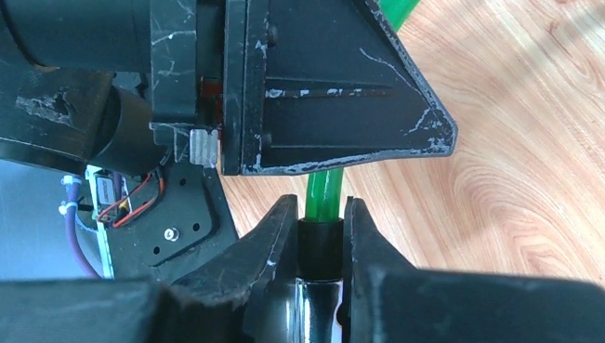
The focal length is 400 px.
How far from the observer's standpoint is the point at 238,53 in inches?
3.85

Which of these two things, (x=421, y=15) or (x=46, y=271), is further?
(x=46, y=271)

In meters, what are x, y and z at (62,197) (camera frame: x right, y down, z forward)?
(-0.226, 0.024, 0.393)

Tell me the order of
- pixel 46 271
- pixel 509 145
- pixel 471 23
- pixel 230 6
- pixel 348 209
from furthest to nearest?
pixel 46 271 → pixel 471 23 → pixel 509 145 → pixel 348 209 → pixel 230 6

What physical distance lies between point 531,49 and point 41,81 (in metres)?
0.291

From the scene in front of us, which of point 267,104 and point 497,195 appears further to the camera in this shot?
point 497,195

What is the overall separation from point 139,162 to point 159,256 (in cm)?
7.5

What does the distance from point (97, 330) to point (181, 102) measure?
72 mm

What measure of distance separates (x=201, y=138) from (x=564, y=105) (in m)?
0.224

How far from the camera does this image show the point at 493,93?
24.5cm

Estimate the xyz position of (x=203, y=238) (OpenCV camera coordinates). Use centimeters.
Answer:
(-7.4, 5.1, 31.1)

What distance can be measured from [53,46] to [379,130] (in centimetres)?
9.4

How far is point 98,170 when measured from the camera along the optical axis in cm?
38.1

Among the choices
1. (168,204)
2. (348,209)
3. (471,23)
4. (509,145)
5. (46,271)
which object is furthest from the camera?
(46,271)

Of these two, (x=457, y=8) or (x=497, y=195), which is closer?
(x=497, y=195)

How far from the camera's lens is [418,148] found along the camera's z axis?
14.0 cm

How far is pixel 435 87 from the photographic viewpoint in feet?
0.862

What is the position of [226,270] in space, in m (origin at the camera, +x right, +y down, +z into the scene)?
(-0.015, 0.020, 0.083)

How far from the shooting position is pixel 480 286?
3.3cm

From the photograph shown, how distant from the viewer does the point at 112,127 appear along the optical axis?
0.927ft

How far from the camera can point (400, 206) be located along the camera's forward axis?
10.09 inches

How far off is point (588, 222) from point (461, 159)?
0.077m

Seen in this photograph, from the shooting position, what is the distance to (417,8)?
28.1 cm
